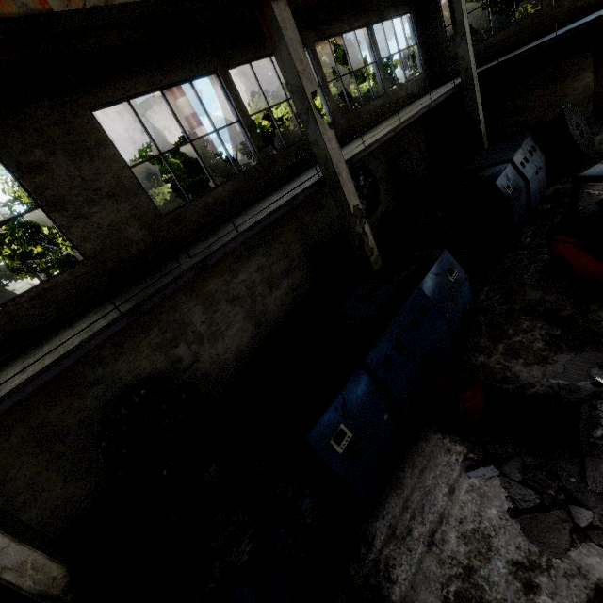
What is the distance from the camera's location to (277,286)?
10.3 meters

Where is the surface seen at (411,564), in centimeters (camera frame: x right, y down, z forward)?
(146, 350, 401)

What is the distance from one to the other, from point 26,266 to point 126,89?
181 inches

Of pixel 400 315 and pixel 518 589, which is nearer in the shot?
pixel 518 589

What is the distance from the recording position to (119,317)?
16.6 ft

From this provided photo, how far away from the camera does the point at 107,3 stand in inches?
169

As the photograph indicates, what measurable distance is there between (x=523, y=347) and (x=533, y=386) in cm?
98

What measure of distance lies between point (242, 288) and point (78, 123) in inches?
212

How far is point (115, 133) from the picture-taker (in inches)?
2467

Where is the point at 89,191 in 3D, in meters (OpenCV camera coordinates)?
(-4.73, -2.45, 6.72)

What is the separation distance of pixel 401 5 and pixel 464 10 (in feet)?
12.5

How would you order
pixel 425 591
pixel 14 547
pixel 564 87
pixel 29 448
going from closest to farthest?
1. pixel 425 591
2. pixel 14 547
3. pixel 29 448
4. pixel 564 87

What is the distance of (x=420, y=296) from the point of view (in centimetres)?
586

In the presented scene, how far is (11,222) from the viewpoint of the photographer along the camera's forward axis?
40.3 feet

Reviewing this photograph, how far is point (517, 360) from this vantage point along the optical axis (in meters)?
5.74

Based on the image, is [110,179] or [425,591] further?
[110,179]

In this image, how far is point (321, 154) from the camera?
7512 millimetres

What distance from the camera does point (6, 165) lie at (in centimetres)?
589

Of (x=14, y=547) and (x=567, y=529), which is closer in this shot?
(x=567, y=529)

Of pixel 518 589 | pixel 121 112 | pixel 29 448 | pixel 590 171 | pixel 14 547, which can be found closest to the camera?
pixel 518 589

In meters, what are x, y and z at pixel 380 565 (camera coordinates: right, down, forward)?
(1.08, 3.63, 4.14)

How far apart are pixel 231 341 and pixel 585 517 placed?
804 centimetres

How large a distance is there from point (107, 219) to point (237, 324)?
14.3 feet
